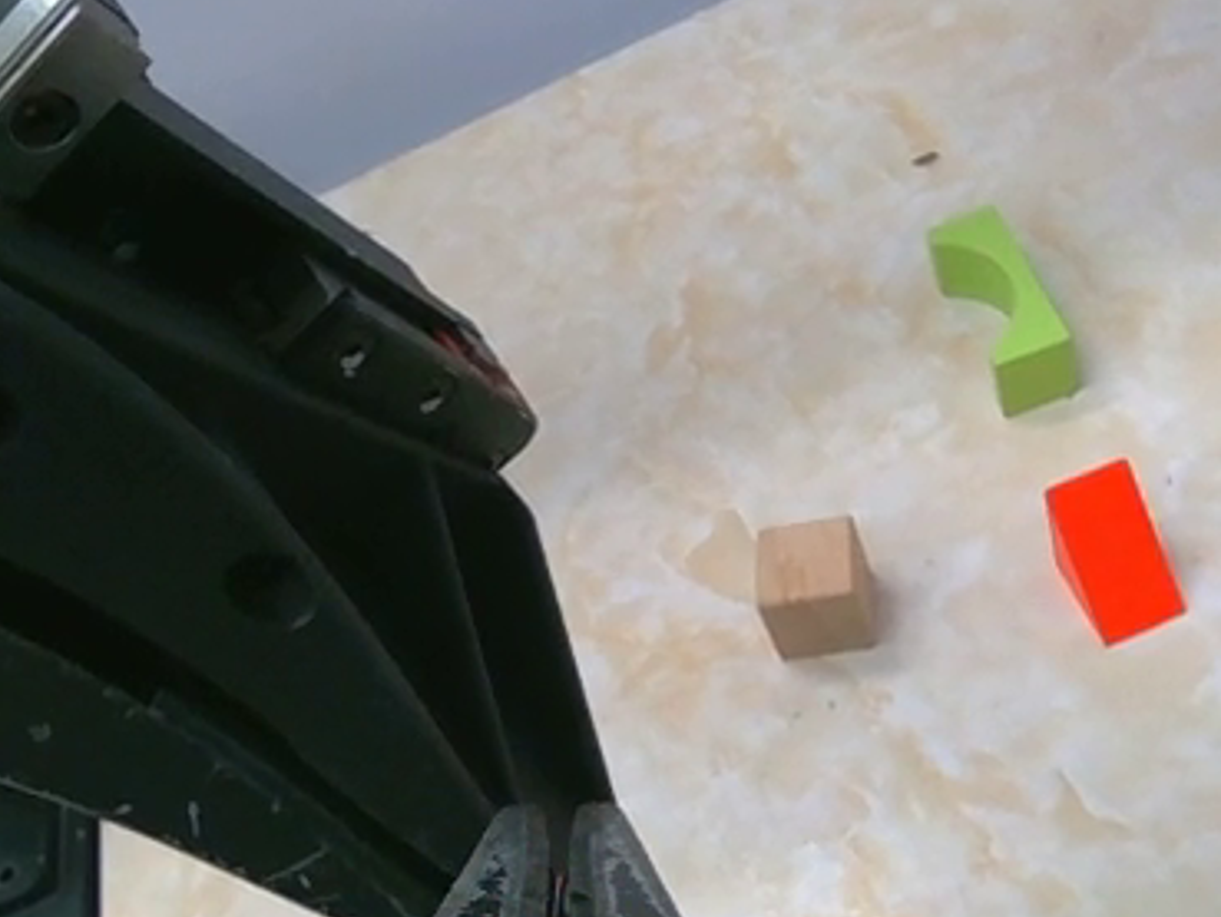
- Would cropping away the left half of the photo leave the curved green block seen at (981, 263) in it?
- Yes.
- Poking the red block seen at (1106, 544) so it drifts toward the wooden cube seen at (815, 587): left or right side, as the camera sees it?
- Right.
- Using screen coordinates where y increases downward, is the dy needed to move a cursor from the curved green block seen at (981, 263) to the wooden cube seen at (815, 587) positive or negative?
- Positive.
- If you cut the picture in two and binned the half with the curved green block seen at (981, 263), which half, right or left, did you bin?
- Right.
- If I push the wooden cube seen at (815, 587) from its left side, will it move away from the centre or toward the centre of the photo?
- Away from the centre.
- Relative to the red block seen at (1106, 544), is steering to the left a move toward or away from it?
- Away from.
